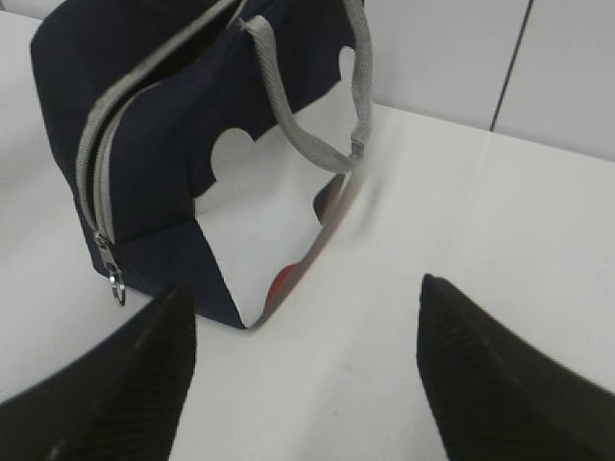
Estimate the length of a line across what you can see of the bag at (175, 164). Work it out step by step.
True size: about 18.8 cm
Edges: (58, 164), (358, 164)
Size in the image = 358 - 58 = 300 px
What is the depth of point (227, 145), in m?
0.29
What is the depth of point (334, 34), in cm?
33.7
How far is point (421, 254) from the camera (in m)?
0.40
